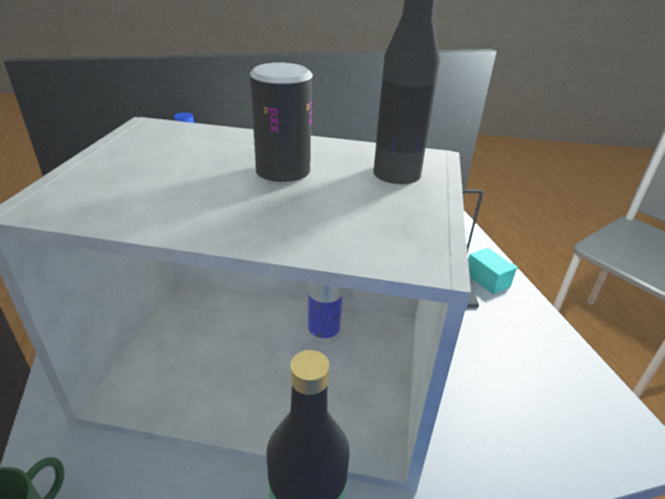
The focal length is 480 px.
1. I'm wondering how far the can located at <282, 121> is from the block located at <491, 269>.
22 inches
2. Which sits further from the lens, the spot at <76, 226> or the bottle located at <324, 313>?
the bottle located at <324, 313>
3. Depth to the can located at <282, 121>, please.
20 inches
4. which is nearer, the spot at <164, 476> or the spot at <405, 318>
the spot at <164, 476>
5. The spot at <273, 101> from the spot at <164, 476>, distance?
19 inches
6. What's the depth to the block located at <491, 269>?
36 inches
